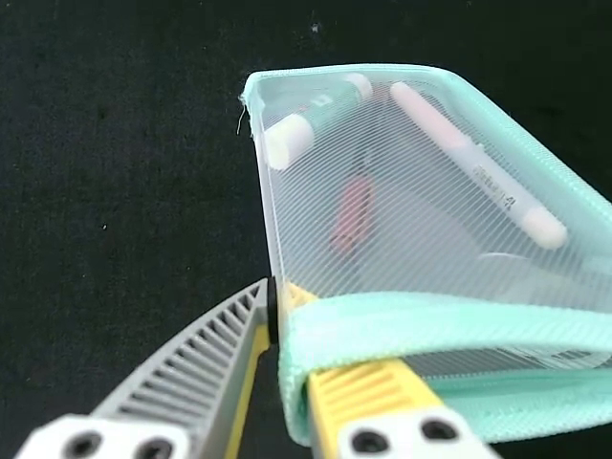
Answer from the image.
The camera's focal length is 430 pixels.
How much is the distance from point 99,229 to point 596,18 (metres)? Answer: About 0.360 metres
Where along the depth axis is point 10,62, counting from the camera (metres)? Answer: About 0.290 metres
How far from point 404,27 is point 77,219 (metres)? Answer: About 0.247 metres
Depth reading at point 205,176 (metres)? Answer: About 0.270 metres
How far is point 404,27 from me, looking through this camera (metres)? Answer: About 0.297 metres
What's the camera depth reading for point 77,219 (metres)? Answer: About 0.263 metres
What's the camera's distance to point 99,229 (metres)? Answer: About 0.262 metres
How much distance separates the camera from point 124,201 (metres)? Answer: About 0.266 metres
